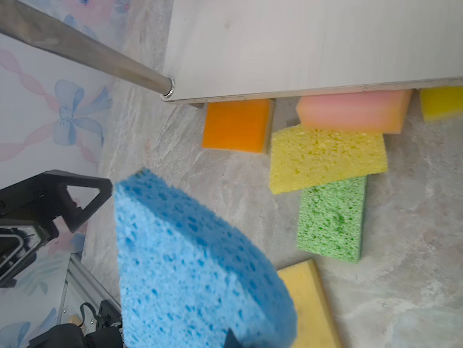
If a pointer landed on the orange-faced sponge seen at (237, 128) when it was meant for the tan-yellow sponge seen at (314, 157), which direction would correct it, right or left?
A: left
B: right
B

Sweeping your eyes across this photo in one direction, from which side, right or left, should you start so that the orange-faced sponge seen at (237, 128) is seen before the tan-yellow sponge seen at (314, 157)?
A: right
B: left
B

